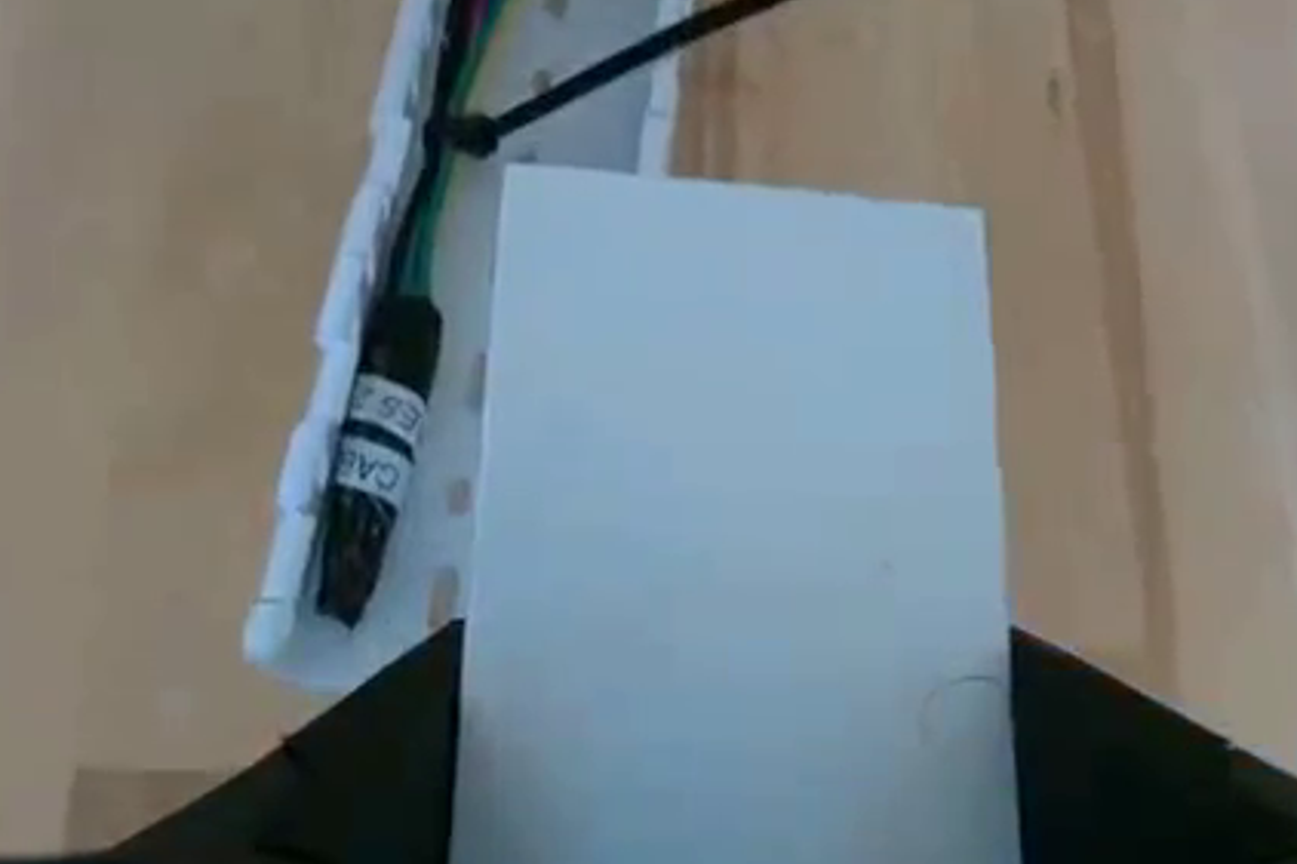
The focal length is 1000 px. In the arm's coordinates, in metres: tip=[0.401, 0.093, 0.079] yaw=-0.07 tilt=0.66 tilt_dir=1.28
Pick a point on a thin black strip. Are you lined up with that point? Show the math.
Thin black strip: at (714, 19)
Where the gripper would land if lowered vertically: (746, 674)
Gap right in the picture ≈ 0.019 m, ignoring height (the point only appears left of the landing spot because of the viewpoint)
Gap up in the picture ≈ 0.167 m
Picture right, in the arm's axes = (cos(yaw), sin(yaw)) = (cos(-0.07), sin(-0.07)) = (0.998, -0.070)
Picture up, in the arm's axes = (-sin(yaw), cos(yaw)) = (0.070, 0.998)
Move = gap right × picture right + gap up × picture up = 0.019 × (0.998, -0.070) + 0.167 × (0.070, 0.998) = (0.031, 0.165) m
Goal = tip + move = (0.401, 0.093) + (0.031, 0.165) = (0.432, 0.258) m
Distance to move = √(0.031² + 0.165²) = 0.168 m
Lined up (within 0.02 m)? 0.168 ≥ 0.02, so no
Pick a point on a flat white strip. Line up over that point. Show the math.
Flat white strip: at (723, 505)
Where the gripper would land if lowered vertically: (746, 674)
Gap right in the picture ≈ -0.008 m
Gap up in the picture ≈ 0.011 m
Picture right, in the arm's axes = (cos(yaw), sin(yaw)) = (cos(-0.07), sin(-0.07)) = (0.998, -0.070)
Picture up, in the arm's axes = (-sin(yaw), cos(yaw)) = (0.070, 0.998)
Move = gap right × picture right + gap up × picture up = -0.008 × (0.998, -0.070) + 0.011 × (0.070, 0.998) = (-0.007, 0.012) m
Goal = tip + move = (0.401, 0.093) + (-0.007, 0.012) = (0.394, 0.105) m
Distance to move = √((-0.007)² + 0.012²) = 0.014 m
Already lined up (within 0.02 m)? 0.014 < 0.02, so yes
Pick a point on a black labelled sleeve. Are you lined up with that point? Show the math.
Black labelled sleeve: at (379, 441)
Where the gripper would land if lowered vertically: (746, 674)
Gap right in the picture ≈ -0.049 m
Gap up in the picture ≈ 0.050 m
Picture right, in the arm's axes = (cos(yaw), sin(yaw)) = (cos(-0.07), sin(-0.07)) = (0.998, -0.070)
Picture up, in the arm's axes = (-sin(yaw), cos(yaw)) = (0.070, 0.998)
Move = gap right × picture right + gap up × picture up = -0.049 × (0.998, -0.070) + 0.050 × (0.070, 0.998) = (-0.045, 0.053) m
Goal = tip + move = (0.401, 0.093) + (-0.045, 0.053) = (0.356, 0.146) m
Distance to move = √((-0.045)² + 0.053²) = 0.070 m
Lined up (within 0.02 m)? 0.070 ≥ 0.02, so no
